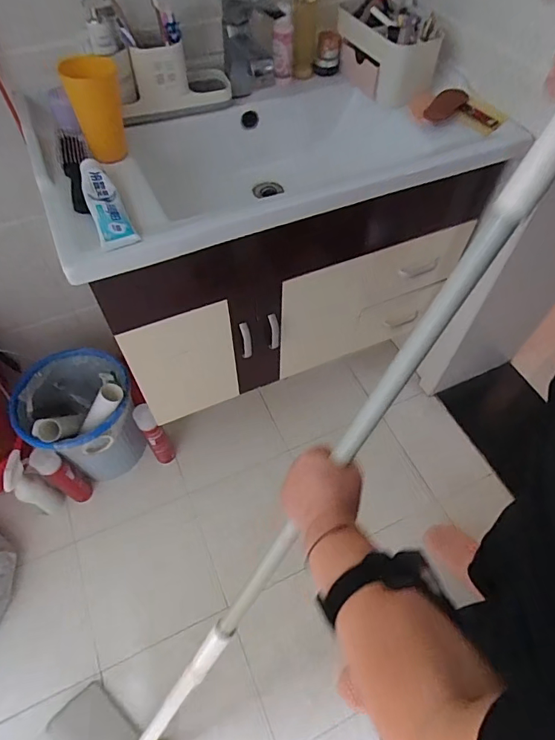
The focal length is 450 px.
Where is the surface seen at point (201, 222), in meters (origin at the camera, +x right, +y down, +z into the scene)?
(-0.111, -0.217, 0.657)

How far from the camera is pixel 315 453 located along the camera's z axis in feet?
1.529

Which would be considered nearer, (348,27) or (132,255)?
(132,255)

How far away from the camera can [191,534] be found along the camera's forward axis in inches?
47.32

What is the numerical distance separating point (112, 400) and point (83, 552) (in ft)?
1.440

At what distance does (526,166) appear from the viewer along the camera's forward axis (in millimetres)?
316

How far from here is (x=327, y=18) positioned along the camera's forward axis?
3.224ft

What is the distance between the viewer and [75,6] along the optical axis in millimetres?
688

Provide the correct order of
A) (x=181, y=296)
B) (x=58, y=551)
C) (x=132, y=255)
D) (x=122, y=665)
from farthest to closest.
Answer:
(x=58, y=551), (x=122, y=665), (x=181, y=296), (x=132, y=255)

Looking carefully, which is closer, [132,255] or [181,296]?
[132,255]

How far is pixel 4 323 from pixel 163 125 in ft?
2.316

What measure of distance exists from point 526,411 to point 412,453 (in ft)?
1.267

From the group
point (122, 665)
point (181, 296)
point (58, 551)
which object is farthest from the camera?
point (58, 551)

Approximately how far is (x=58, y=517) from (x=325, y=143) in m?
1.151

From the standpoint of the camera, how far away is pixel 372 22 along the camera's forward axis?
84.1 cm

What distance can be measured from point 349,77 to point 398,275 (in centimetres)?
42.7

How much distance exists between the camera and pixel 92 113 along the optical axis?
0.739 meters

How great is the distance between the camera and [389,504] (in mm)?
1233

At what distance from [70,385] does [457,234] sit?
1.022m

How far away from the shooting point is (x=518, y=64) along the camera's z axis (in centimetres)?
86.1

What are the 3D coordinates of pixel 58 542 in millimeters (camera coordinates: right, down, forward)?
(-563, 443, 1163)

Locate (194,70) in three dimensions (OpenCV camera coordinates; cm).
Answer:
(-16.5, -59.8, 89.0)

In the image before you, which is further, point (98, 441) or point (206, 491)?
point (206, 491)
